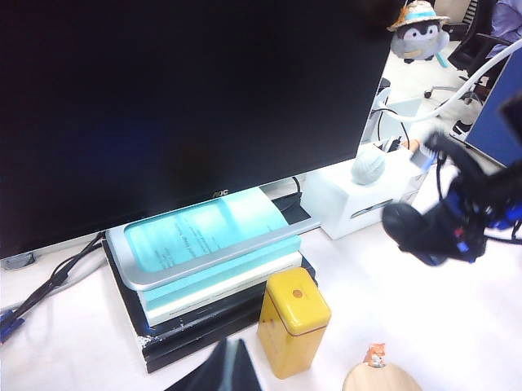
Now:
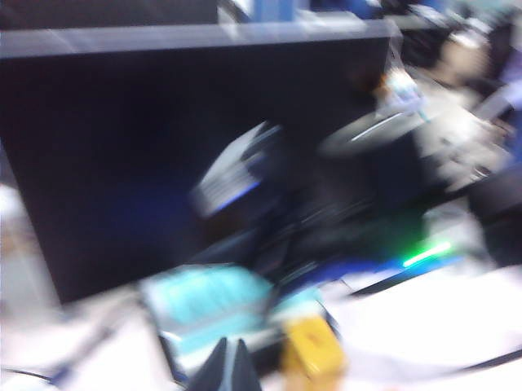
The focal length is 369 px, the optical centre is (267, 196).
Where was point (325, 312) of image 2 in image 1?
[307, 264]
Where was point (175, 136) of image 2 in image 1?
[141, 46]
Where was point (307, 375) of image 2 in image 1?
[290, 333]
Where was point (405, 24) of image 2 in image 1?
out of view
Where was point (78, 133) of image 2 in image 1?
[6, 31]
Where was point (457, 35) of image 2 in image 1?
out of view
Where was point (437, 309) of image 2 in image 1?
[416, 260]
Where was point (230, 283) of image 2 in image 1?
[204, 229]
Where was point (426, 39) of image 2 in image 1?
out of view
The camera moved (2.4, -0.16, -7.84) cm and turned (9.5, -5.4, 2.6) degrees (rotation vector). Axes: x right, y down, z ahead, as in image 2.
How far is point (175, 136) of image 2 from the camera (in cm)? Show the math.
Same point in image 1: (141, 46)
Lens distortion: small
Without the rotation = (141, 46) rotated by (-9.5, 5.4, -2.6) degrees = (179, 121)
Shift in y = 121 - 136 = -15 px
Pixels from centre = 121 - 196 = -75 px
Depth = (focal length * move down - pixels from centre * move ahead) / shift = (369 * (-0.16) - (-75) * (-7.84)) / (-15) = (-59.04 - 588) / (-15) = -647.04 / (-15) = 43.1 cm
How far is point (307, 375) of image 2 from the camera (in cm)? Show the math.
Same point in image 1: (290, 333)
Lens distortion: small
Without the rotation = (290, 333) rotated by (-9.5, 5.4, -2.6) degrees = (337, 408)
Shift in y = 408 - 375 = 33 px
Pixels from centre = 408 - 196 = 212 px
Depth = (focal length * move down - pixels from centre * move ahead) / shift = (369 * (-0.16) - 212 * (-7.84)) / 33 = (-59.04 - (-1662.08)) / 33 = 1603.04 / 33 = 48.6 cm
